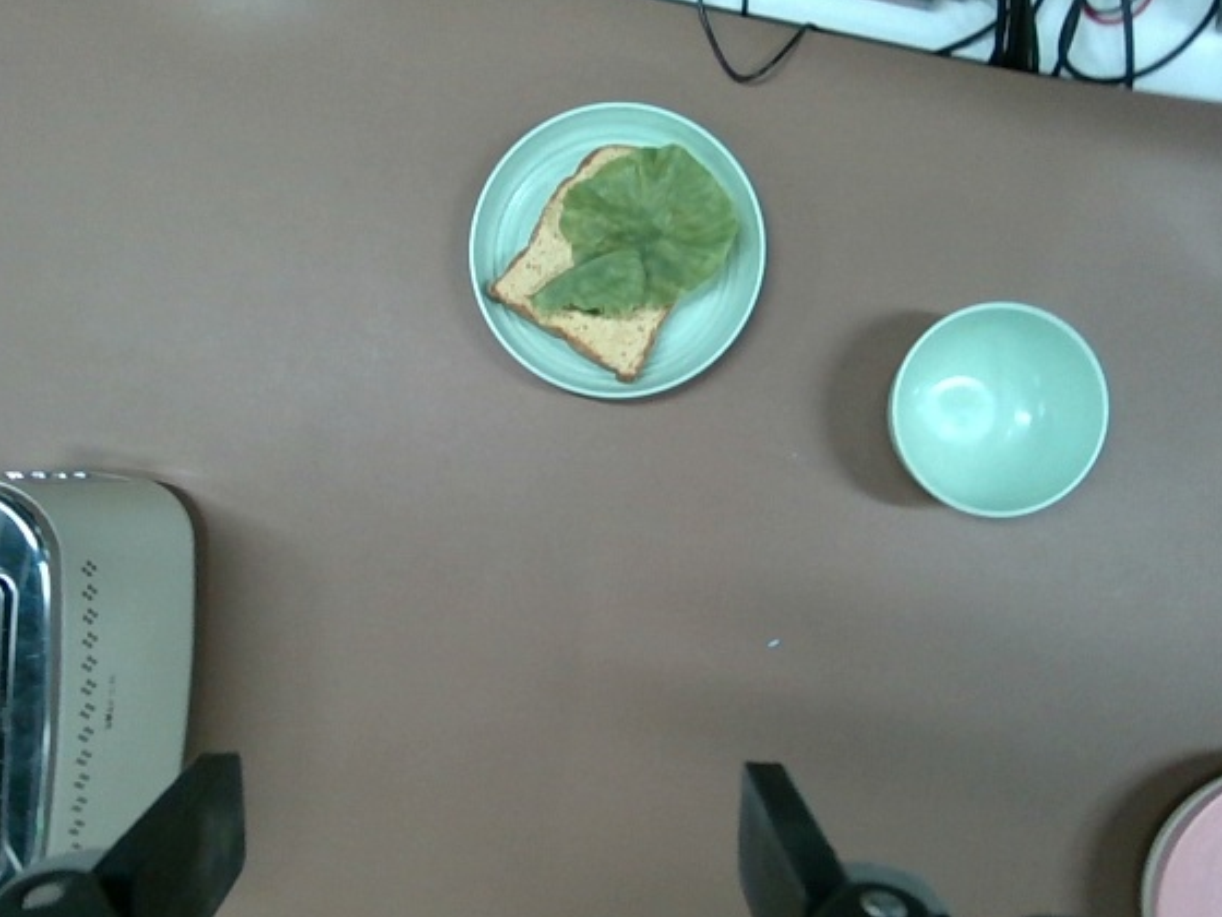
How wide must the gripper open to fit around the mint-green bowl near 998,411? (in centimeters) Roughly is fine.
about 13cm
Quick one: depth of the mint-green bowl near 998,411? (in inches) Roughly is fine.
about 22in
